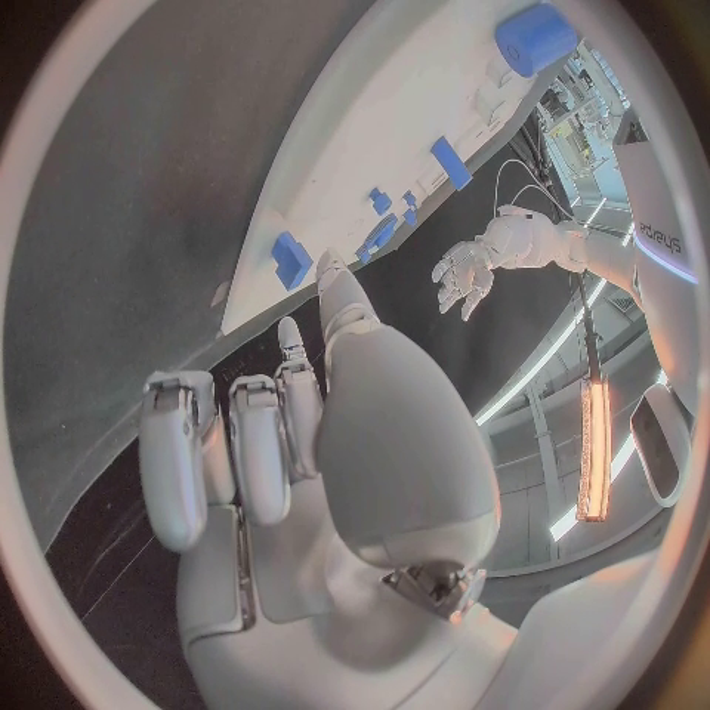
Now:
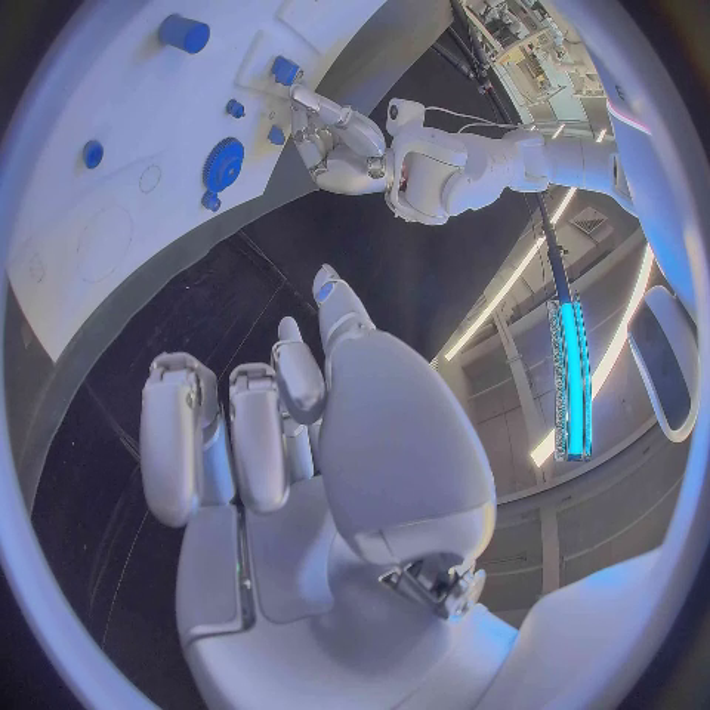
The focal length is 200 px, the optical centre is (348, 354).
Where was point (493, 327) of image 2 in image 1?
[525, 400]
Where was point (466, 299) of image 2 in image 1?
[506, 370]
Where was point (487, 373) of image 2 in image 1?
[514, 445]
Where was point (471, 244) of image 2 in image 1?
[516, 319]
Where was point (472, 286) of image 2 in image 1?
[513, 358]
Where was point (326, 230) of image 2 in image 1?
[392, 283]
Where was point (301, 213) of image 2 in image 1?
[372, 263]
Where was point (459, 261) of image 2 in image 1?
[504, 333]
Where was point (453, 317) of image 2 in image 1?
[492, 385]
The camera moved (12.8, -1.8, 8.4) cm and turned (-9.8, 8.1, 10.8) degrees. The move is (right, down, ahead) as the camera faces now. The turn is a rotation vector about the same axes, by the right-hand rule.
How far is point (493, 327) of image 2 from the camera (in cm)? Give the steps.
Same point in image 1: (525, 400)
Lens distortion: too large to triangulate
Estimated depth ≈ 254.7 cm
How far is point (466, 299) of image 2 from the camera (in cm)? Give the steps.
Same point in image 1: (506, 370)
Lens distortion: too large to triangulate
Estimated depth ≈ 114.9 cm
